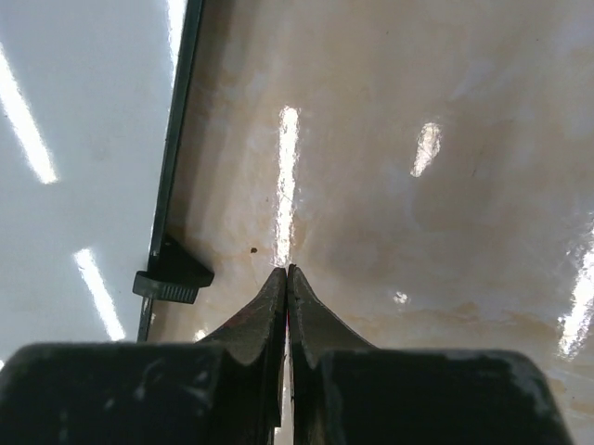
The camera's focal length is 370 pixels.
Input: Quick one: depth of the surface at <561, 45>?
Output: I'd say 4.0 inches.
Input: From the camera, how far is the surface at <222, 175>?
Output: 7.0 inches, roughly.
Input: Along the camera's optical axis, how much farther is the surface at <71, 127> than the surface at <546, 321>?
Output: Around 0.9 inches deeper.
